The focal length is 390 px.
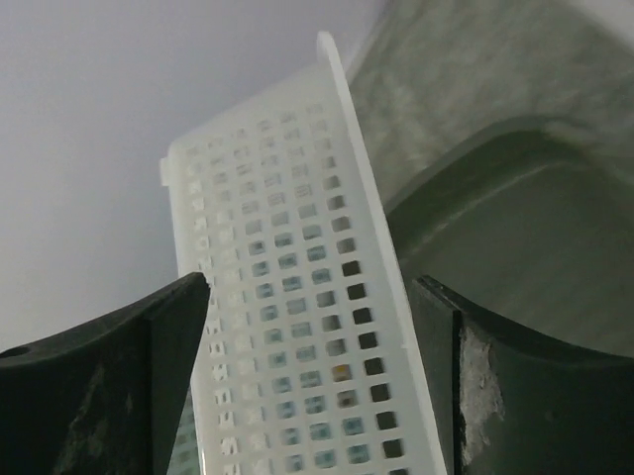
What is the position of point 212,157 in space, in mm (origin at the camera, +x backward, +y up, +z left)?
(-217, 43, 62)

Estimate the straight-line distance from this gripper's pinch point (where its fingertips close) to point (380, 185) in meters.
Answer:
0.25

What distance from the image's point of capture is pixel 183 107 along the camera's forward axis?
363 mm

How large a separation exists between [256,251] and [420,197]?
0.16 m

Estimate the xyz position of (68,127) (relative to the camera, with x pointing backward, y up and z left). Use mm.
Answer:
(-328, 92, 218)

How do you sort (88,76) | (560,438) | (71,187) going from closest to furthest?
(560,438) < (88,76) < (71,187)

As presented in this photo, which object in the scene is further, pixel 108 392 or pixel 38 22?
pixel 38 22

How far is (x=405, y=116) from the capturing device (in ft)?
1.16

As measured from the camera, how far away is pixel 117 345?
80 millimetres

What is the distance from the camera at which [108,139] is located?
1.160 ft

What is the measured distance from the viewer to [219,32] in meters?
0.32

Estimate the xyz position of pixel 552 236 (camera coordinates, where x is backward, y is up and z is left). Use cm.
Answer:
(-25.4, -0.1, -15.0)

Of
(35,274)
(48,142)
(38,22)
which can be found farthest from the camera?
(35,274)

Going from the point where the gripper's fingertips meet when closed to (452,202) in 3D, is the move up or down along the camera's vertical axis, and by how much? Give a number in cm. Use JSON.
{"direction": "up", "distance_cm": 4.2}

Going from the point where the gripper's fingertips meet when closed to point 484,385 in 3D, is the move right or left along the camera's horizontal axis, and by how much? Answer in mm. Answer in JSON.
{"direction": "right", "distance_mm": 39}

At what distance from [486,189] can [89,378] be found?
10.82 inches

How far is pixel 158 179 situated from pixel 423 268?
0.29 meters

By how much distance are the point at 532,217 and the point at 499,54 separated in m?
0.12

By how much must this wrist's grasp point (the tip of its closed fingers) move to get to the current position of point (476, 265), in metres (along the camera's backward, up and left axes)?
(-0.149, -0.007, -0.120)

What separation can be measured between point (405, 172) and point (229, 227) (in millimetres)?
201

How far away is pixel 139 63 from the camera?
311 mm

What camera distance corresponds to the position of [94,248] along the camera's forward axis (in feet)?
1.52

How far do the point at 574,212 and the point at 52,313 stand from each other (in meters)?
0.61

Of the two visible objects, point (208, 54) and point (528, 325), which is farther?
point (208, 54)

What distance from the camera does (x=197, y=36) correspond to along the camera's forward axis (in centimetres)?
31.4

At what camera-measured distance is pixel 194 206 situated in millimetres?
212

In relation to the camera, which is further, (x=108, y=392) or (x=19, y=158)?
(x=19, y=158)
